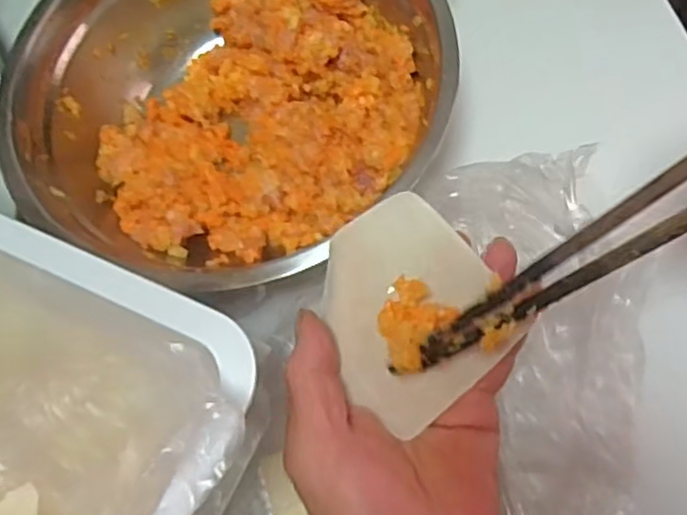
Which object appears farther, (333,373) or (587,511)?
(587,511)

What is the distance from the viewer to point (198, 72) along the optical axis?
42.3 cm

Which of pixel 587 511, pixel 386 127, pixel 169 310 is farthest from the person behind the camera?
pixel 386 127

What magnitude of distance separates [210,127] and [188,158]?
0.023 metres

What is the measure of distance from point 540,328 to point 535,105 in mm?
154

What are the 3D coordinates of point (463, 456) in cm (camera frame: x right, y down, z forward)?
(5.0, 8.0, 27.7)

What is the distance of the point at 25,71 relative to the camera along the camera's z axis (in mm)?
383

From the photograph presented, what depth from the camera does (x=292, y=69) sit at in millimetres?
402

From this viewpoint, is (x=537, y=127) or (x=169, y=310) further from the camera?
(x=537, y=127)

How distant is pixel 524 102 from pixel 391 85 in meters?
0.091

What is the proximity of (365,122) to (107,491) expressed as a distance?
8.73 inches

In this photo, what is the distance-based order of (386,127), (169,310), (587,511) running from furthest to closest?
(386,127) > (587,511) > (169,310)

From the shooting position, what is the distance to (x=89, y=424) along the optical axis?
1.014 feet

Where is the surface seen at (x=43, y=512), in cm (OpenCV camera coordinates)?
(-12.2, 10.6, 31.4)

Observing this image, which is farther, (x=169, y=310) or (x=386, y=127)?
(x=386, y=127)

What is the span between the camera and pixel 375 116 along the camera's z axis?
1.278 ft

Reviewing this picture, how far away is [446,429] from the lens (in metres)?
0.280

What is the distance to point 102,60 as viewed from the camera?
0.417 meters

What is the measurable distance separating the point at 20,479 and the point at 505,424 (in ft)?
0.699

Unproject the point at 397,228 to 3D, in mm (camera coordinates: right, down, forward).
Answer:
(25, -13, 295)

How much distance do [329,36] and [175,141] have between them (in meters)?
0.106

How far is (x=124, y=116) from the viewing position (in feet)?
1.406

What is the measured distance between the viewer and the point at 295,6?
406mm
